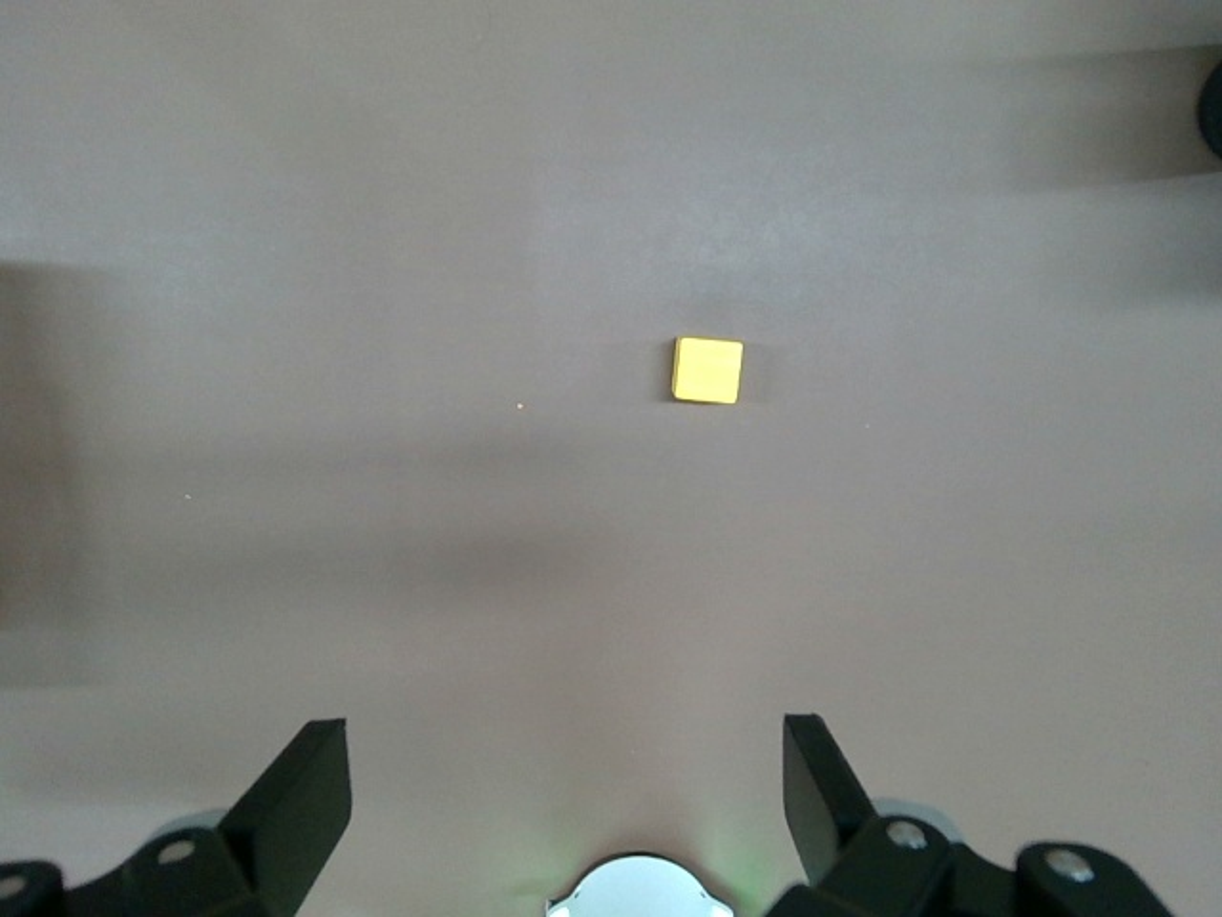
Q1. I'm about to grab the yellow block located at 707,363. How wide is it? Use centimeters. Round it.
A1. Approx. 5 cm

